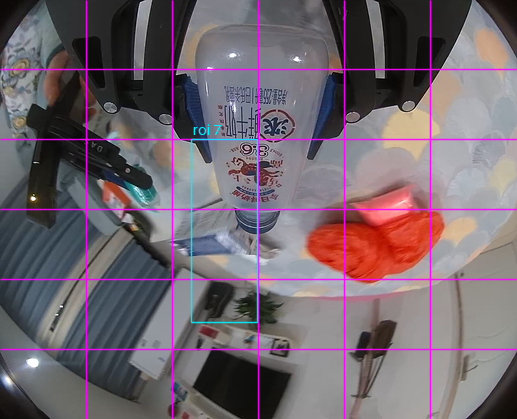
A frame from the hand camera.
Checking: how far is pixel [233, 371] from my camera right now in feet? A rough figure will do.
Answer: 5
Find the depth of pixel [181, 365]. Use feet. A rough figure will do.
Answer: 6
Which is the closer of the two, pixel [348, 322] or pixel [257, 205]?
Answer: pixel [257, 205]
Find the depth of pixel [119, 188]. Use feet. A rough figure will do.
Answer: 3
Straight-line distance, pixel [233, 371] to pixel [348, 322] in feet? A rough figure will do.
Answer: 4
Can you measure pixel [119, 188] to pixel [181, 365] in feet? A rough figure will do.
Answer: 8
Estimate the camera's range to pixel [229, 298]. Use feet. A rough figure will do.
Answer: 8
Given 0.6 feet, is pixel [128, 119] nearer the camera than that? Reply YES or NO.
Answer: NO.
